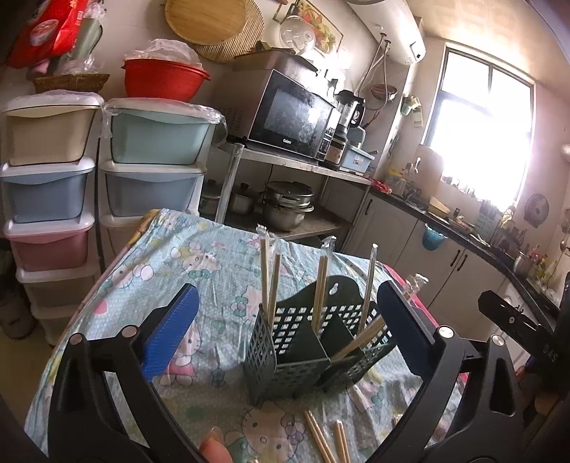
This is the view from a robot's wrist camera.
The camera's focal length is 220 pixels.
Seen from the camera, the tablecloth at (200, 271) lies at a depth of 40.8 cm.
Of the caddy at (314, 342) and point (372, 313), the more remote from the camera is point (372, 313).
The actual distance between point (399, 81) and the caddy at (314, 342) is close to 211.0 cm.
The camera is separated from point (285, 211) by 100.2 cm.
